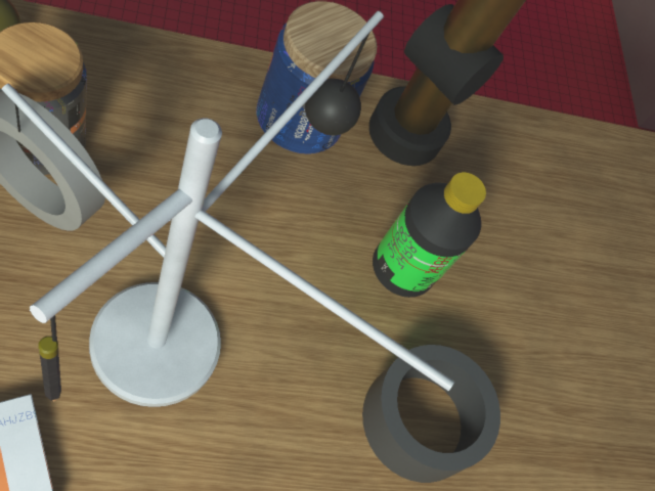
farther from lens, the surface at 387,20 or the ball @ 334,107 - The surface at 387,20.
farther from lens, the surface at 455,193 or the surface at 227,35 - The surface at 227,35.
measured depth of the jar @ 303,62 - 65.0 cm.
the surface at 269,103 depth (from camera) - 71.4 cm.
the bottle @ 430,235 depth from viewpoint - 62.5 cm.
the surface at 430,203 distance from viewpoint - 62.4 cm.
